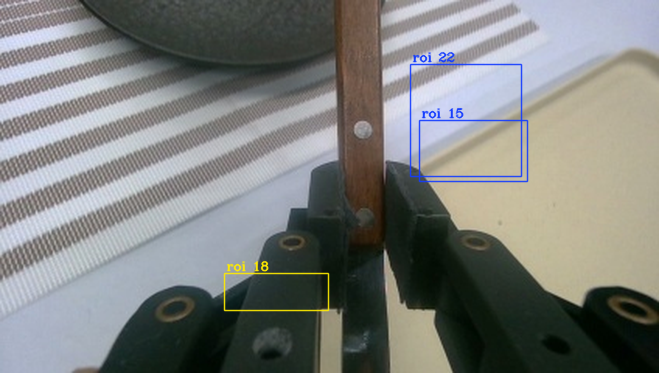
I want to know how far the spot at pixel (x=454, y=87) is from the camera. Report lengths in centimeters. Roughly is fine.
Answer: 23 cm
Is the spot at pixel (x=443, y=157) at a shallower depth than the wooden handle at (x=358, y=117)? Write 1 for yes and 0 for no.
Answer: 0
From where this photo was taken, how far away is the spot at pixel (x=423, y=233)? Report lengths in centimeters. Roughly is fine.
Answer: 8 cm
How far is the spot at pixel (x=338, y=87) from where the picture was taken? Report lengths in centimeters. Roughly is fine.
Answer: 10 cm
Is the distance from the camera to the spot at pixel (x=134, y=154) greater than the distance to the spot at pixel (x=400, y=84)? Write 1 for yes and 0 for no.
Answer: 0
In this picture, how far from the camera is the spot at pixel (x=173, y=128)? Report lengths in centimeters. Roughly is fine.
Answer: 18 cm
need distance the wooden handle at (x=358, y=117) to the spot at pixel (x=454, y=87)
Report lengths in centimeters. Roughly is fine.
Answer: 17 cm
